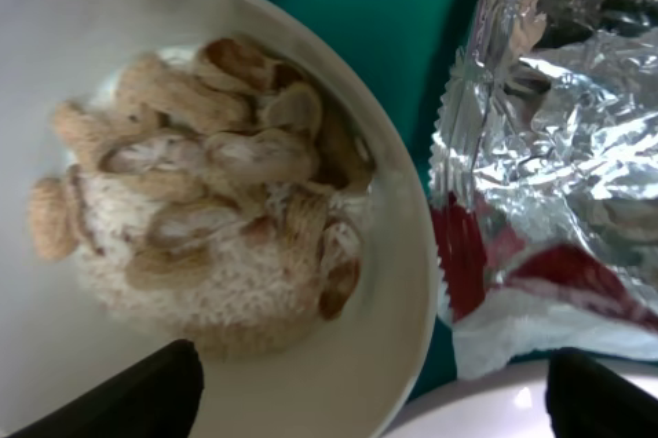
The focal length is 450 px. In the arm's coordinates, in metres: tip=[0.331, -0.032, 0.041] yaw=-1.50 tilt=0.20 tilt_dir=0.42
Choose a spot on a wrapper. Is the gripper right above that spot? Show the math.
Wrapper: at (624, 161)
Where the gripper would land: (377, 319)
Offset right in the picture ≈ 0.049 m
Offset up in the picture ≈ 0.044 m
Picture right, in the arm's axes = (cos(yaw), sin(yaw)) = (cos(-1.50), sin(-1.50)) = (0.071, -0.997)
Picture up, in the arm's axes = (-sin(yaw), cos(yaw)) = (0.997, 0.071)
Move = offset right × picture right + offset up × picture up = 0.049 × (0.071, -0.997) + 0.044 × (0.997, 0.071) = (0.047, -0.046) m
Goal = tip + move = (0.331, -0.032) + (0.047, -0.046) = (0.378, -0.078) m
Length of the move = √(0.047² + (-0.046)²) = 0.066 m
Lined up (within 0.02 m)? 0.066 ≥ 0.02, so no
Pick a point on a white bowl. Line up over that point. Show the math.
White bowl: at (48, 24)
Where the gripper would land: (377, 319)
Offset right in the picture ≈ -0.064 m
Offset up in the picture ≈ 0.070 m
Picture right, in the arm's axes = (cos(yaw), sin(yaw)) = (cos(-1.50), sin(-1.50)) = (0.071, -0.997)
Picture up, in the arm's axes = (-sin(yaw), cos(yaw)) = (0.997, 0.071)
Move = offset right × picture right + offset up × picture up = -0.064 × (0.071, -0.997) + 0.070 × (0.997, 0.071) = (0.065, 0.069) m
Goal = tip + move = (0.331, -0.032) + (0.065, 0.069) = (0.396, 0.037) m
Length of the move = √(0.065² + 0.069²) = 0.095 m
Already lined up (within 0.02 m)? 0.095 ≥ 0.02, so no
